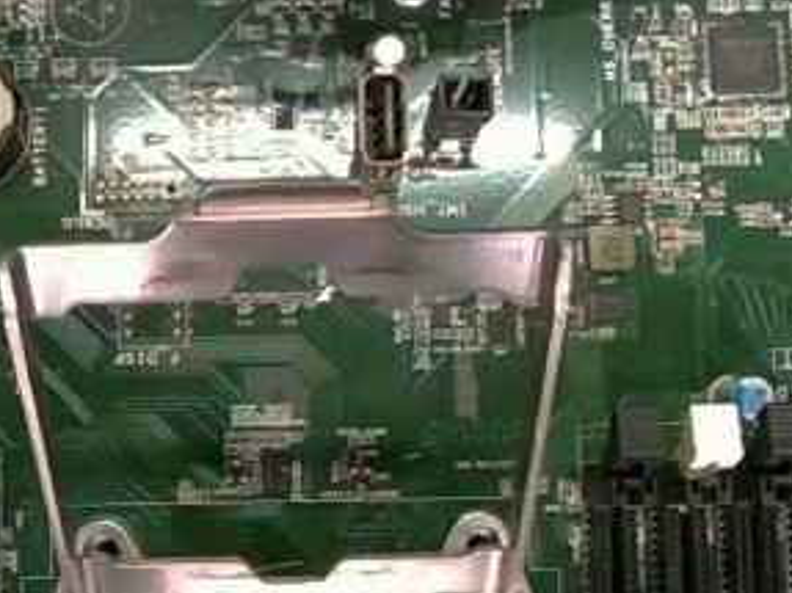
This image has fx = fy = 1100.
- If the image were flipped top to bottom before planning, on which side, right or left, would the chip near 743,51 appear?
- right
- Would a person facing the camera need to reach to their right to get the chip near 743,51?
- no
